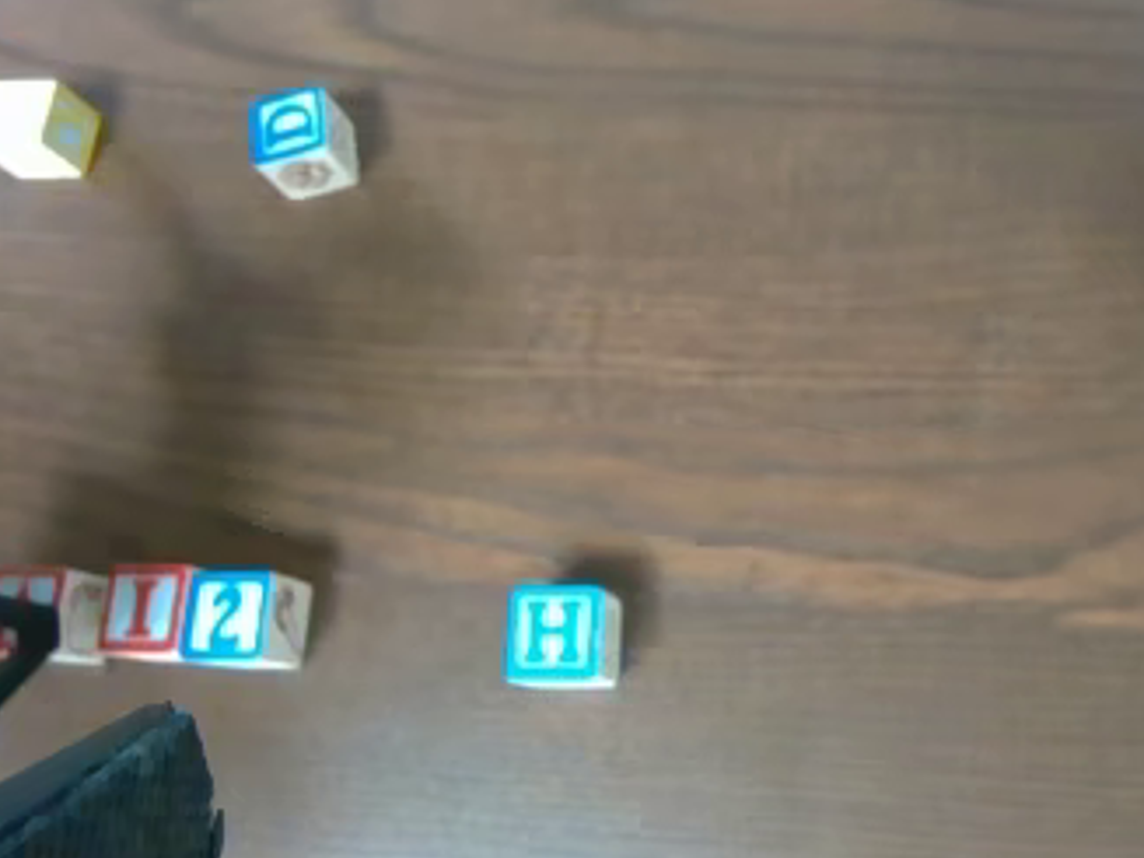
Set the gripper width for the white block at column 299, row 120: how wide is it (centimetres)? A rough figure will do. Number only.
4

